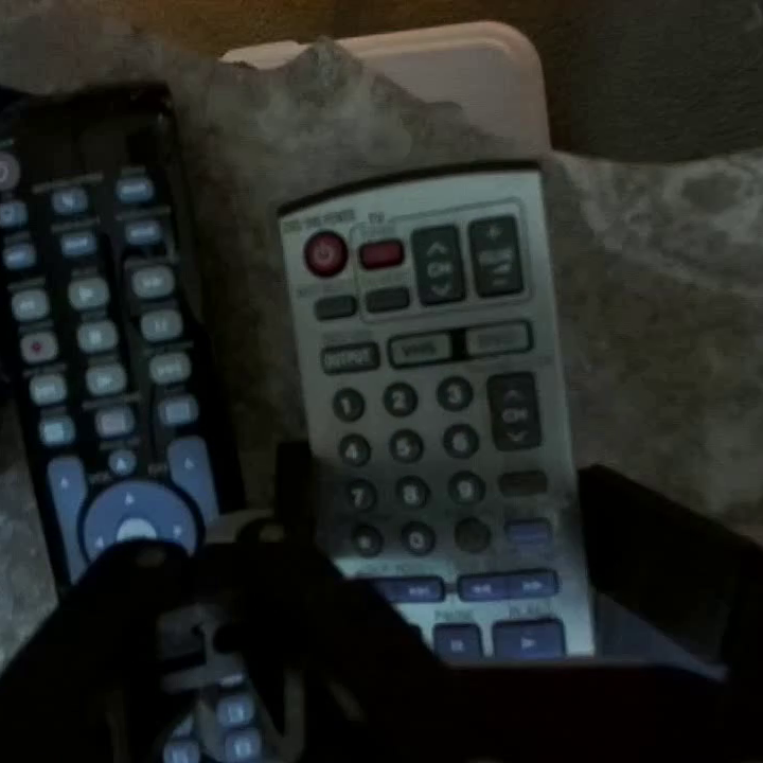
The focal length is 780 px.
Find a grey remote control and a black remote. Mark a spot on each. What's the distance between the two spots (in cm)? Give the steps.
Grey remote control: at (420, 282), depth ≈ 14.7 cm
Black remote: at (75, 183), depth ≈ 16.6 cm
Gap across the image ≈ 7.5 cm
Depth gap = 16.6 − 14.7 = 1.9 cm
Distance = √(gap across the image² + depth gap²) = √(7.5² + 1.9²) = 7.7 cm
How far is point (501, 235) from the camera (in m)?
0.14
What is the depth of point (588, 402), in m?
0.19
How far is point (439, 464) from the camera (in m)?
0.15
